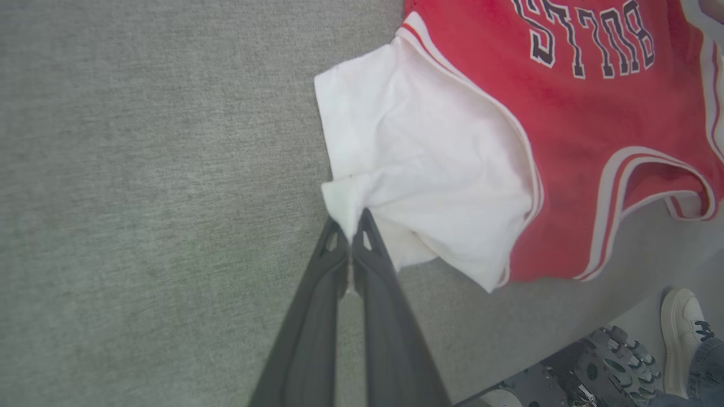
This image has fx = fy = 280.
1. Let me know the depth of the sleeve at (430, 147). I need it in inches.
Its depth is about 5.6 in.
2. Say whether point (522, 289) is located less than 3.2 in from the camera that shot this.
No
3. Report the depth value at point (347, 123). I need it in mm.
Around 141 mm.
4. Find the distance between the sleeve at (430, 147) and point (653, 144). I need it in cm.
Roughly 20.2 cm.
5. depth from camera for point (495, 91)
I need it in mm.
It's roughly 167 mm from the lens.
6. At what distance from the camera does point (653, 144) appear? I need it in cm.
Looks like 20.4 cm.
